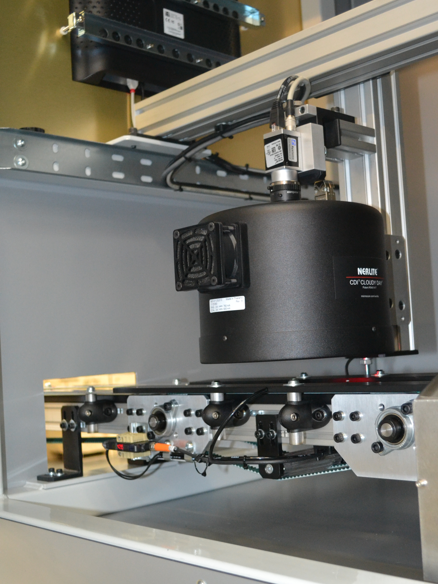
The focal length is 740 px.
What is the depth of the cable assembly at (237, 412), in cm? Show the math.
Opposite edges: (211, 440), (304, 440)
Physical span ≈ 8.9 cm
Apparent span = 304 − 211 = 93 px
Depth = focal length × physical span / apparent span = 740 × 8.9 / 93 = 70.8 cm
